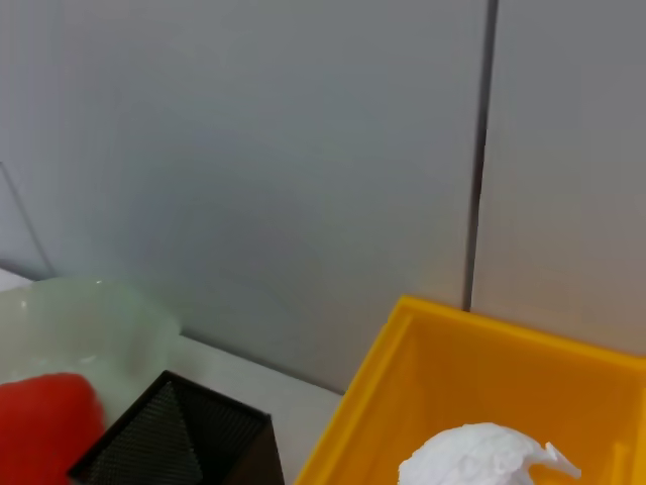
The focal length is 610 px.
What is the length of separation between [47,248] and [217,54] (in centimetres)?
31.6

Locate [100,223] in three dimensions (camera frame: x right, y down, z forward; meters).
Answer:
(-0.180, -0.016, 0.483)

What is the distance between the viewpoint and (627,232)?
0.871ft

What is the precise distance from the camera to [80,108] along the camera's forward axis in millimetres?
410

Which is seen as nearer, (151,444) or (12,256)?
(151,444)

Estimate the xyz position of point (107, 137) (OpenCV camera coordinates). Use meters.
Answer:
(-0.150, -0.072, 0.415)

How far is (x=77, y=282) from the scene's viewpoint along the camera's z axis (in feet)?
1.609

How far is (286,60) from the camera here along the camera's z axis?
0.995ft

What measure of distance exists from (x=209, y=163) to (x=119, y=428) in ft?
0.528

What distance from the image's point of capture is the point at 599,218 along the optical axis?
0.268 m

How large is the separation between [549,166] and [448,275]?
3.46 inches

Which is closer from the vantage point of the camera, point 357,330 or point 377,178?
point 377,178

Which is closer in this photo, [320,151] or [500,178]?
[500,178]

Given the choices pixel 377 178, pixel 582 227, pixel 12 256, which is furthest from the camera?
pixel 12 256

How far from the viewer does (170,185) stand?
0.411m

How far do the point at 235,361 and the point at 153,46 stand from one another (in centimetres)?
24.6

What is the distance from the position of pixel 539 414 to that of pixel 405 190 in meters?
0.149

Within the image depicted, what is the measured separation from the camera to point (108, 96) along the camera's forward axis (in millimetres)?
390

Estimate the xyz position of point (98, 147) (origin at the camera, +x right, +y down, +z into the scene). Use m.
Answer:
(-0.160, -0.067, 0.426)

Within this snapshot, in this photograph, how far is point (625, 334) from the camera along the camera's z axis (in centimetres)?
29.6

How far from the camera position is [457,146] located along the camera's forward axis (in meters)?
0.282

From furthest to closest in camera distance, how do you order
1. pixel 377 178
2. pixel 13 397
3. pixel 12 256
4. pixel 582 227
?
1. pixel 12 256
2. pixel 13 397
3. pixel 377 178
4. pixel 582 227

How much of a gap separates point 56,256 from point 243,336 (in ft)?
0.675
